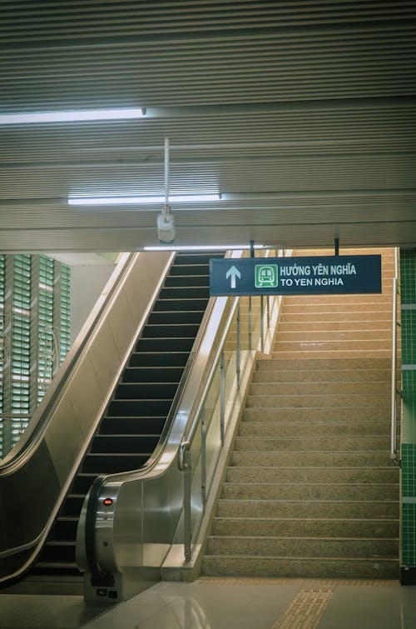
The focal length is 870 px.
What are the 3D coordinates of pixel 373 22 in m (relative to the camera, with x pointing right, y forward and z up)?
(0.81, 4.25, 1.43)

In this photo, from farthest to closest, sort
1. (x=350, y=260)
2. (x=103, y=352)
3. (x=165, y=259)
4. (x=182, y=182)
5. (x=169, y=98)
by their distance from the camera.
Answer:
(x=165, y=259), (x=103, y=352), (x=350, y=260), (x=182, y=182), (x=169, y=98)

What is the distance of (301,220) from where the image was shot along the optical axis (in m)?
8.34

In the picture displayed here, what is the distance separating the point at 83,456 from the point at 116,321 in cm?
240

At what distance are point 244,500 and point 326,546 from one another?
1179 mm

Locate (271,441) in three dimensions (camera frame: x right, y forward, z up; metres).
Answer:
(0.77, 10.50, -1.54)

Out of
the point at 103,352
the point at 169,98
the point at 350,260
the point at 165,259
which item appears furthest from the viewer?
the point at 165,259

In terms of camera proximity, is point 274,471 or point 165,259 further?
point 165,259

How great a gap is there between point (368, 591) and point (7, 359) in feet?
21.0

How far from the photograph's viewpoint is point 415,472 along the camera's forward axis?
8.57m

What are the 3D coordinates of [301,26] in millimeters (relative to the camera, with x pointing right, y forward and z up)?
(463, 4285, 1425)

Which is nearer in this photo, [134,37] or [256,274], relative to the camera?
[134,37]

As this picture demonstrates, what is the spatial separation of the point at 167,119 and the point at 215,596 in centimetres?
418

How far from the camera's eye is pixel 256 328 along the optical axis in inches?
494

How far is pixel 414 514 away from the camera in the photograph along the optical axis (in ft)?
27.5

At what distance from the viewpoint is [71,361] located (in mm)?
10750

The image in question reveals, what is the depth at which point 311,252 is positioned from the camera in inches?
630

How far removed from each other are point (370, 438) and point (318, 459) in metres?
0.69

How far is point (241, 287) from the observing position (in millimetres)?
8844

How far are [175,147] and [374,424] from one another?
5.59 meters

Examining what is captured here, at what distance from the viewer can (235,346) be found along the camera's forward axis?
37.4 feet

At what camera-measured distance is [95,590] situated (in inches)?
291

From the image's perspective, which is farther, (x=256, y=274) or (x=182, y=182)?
(x=256, y=274)
